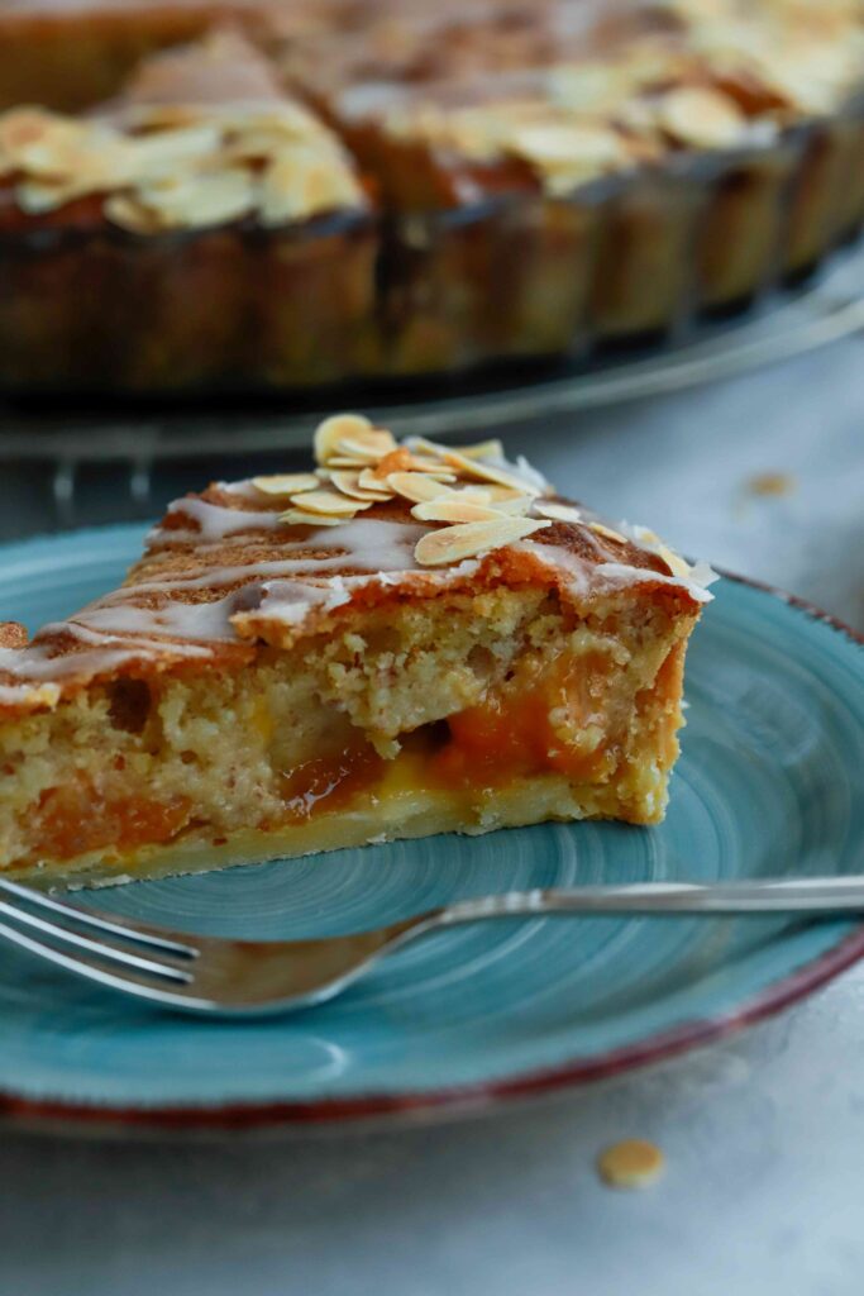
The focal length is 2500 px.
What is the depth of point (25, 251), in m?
0.426
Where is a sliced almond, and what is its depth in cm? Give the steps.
Location: (472, 539)
Endpoints: (415, 553), (548, 523)
Size in pixels = √((548 - 415)² + (553 - 523)²) = 136 px
Actual size ≈ 1.7 cm
Depth = focal length × actual size / size in pixels = 2500 × 1.7 / 136 = 31.2 cm
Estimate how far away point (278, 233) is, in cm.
42.6
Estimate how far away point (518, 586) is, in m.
0.309
